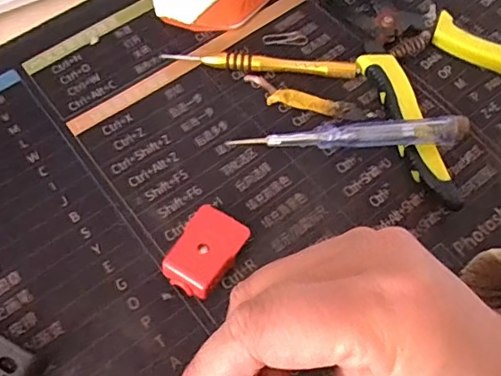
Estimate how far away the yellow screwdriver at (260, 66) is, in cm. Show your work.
Edges: (158, 56), (360, 70)
Actual size across the line of sight ≈ 12.0 cm
Size in pixels = √((360 - 158)² + (70 - 56)²) = 202 px
Focal length ≈ 520 px
Distance from the camera = focal length · actual size / size in pixels = 520 · 12.0 / 202 = 30.9 cm
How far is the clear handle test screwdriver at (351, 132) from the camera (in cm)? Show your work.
Edges: (225, 142), (465, 135)
Actual size across the line of sight ≈ 12.7 cm
Size in pixels = √((465 - 225)² + (142 - 135)²) = 240 px
Distance from the camera = focal length · actual size / size in pixels = 520 · 12.7 / 240 = 27.5 cm
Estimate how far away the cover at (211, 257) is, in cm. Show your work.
Edges: (228, 215), (178, 287)
Actual size across the line of sight ≈ 4.3 cm
Size in pixels = √((228 - 178)² + (287 - 215)²) = 88 px
Distance from the camera = focal length · actual size / size in pixels = 520 · 4.3 / 88 = 25.4 cm
